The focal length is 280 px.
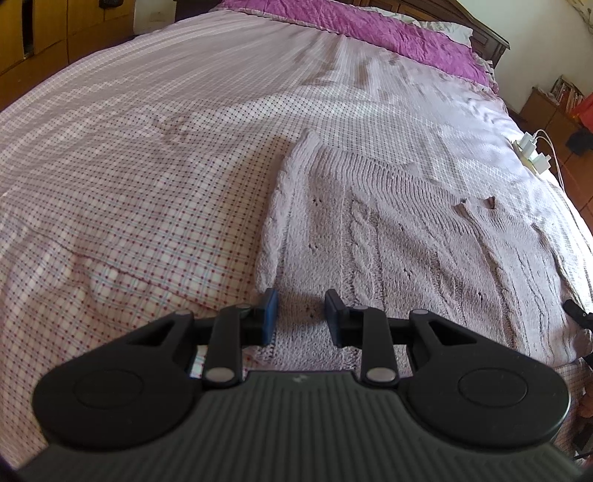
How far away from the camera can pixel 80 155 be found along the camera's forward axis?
0.217m

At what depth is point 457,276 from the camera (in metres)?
0.214

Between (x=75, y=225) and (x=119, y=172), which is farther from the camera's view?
(x=119, y=172)

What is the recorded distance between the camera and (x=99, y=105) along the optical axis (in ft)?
0.913

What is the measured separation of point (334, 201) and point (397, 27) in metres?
1.582

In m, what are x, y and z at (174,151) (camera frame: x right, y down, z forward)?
(-0.129, -0.077, 0.252)

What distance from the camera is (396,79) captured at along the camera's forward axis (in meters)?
0.727

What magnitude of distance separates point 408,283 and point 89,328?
0.233 m

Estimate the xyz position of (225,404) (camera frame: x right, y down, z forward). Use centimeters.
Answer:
(-1.7, 3.9, 5.0)

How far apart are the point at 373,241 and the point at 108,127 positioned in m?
0.322

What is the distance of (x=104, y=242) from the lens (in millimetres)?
167

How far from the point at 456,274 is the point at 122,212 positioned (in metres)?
0.288

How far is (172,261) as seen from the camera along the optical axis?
17.4 centimetres

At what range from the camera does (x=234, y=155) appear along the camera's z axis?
0.268m

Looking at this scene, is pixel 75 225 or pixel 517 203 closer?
pixel 75 225

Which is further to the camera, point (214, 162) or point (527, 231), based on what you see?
point (527, 231)

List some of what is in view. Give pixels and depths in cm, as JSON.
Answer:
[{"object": "pink sweater", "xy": [389, 237], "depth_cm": 23.0}]

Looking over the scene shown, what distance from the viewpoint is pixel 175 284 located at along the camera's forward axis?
0.164m
